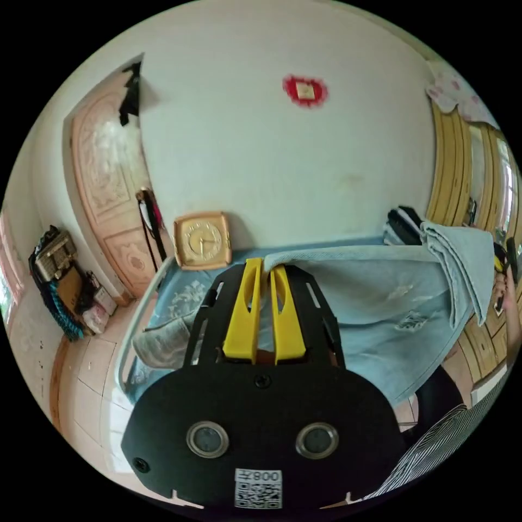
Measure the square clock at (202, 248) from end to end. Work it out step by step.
Real span ~ 44.0 cm
Opposite edges: (199, 212), (205, 270)
Span in the image = sqrt((205 - 199)**2 + (270 - 212)**2) = 58 px
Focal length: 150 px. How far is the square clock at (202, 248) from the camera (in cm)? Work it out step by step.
Distance from the camera = focal length * real span / span in the image = 150 * 44.0 / 58 = 113.8 cm
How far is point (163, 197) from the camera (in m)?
0.981
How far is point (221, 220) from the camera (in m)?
1.074
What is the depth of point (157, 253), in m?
1.253
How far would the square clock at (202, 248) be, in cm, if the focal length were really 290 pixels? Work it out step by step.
Distance from the camera = focal length * real span / span in the image = 290 * 44.0 / 58 = 220.0 cm
